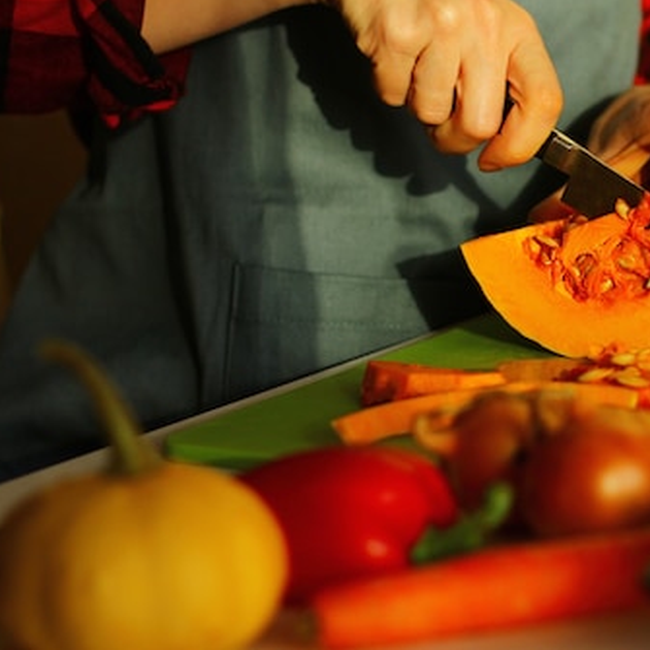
Does the pumpkin slice at (x=616, y=268) or the spot at pixel (x=292, y=493) sit farther from the camera?
The pumpkin slice at (x=616, y=268), by depth.
Does the red bell pepper at (x=359, y=513) or the green cutting board sit farther from the camera?
The green cutting board, by depth.
Find the depth of the kitchen knife. I need it in inches. A rough figure will do.
Looks like 45 inches.
In the actual world, the red bell pepper at (x=359, y=513) is how far from the green cutting board at (x=468, y=352), in inches? A rough figure will do.
Approximately 12 inches.
Let me check the distance from the spot at pixel (x=142, y=173) to the kitchen knife at (x=616, y=187). I need it in inches. A rough figure will do.
Around 11 inches, point to point.
